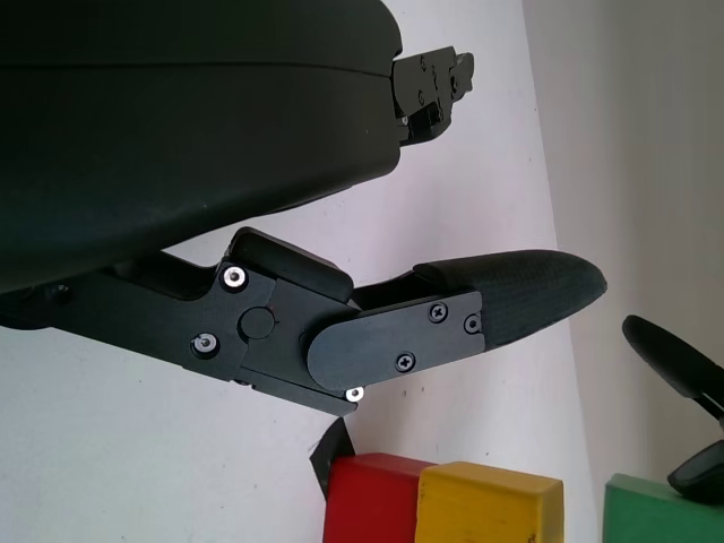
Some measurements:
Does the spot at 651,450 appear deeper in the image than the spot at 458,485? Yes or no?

yes

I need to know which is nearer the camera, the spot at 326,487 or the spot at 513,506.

Comparing the spot at 326,487 with the spot at 513,506, the nearer to the camera is the spot at 513,506.

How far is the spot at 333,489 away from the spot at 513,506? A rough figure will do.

distance from the spot at 333,489 to the spot at 513,506 is roughly 3 in

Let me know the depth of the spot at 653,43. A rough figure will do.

Relative to the camera, the spot at 653,43 sits at a depth of 16 in.

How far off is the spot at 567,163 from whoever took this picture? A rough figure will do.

The picture puts the spot at 567,163 at a depth of 19 in.

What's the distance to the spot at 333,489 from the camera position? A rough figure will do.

From the viewpoint of this photo, the spot at 333,489 is 8 in away.

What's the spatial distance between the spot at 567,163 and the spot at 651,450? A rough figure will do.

Measured in 3D, the distance from the spot at 567,163 to the spot at 651,450 is 15 in.

